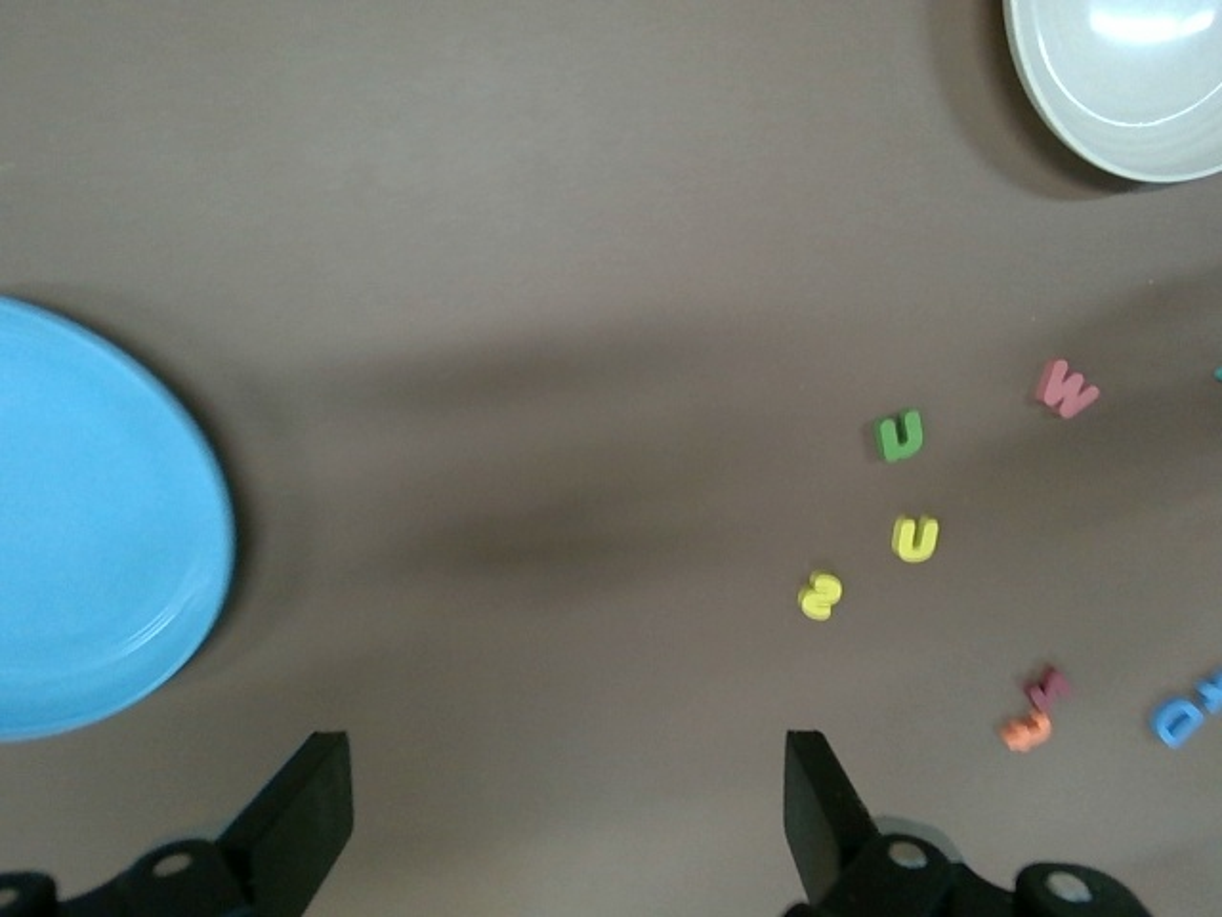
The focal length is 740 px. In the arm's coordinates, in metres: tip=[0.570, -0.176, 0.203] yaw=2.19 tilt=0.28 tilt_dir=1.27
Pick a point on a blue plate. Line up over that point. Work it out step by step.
Blue plate: at (96, 545)
Spot straight below the gripper: (519, 463)
Gap right in the picture ≈ -0.194 m
Gap up in the picture ≈ -0.022 m
Picture right, in the arm's axes = (cos(yaw), sin(yaw)) = (cos(2.19), sin(2.19)) = (-0.580, 0.814)
Picture up, in the arm's axes = (-sin(yaw), cos(yaw)) = (-0.814, -0.580)
Move = gap right × picture right + gap up × picture up = -0.194 × (-0.580, 0.814) + (-0.022) × (-0.814, -0.580) = (0.130, -0.145) m
Goal = tip + move = (0.570, -0.176) + (0.130, -0.145) = (0.700, -0.321) m
Distance to move = √(0.130² + (-0.145)²) = 0.195 m
Lined up to begin with (within 0.02 m)? 0.195 ≥ 0.02, so no
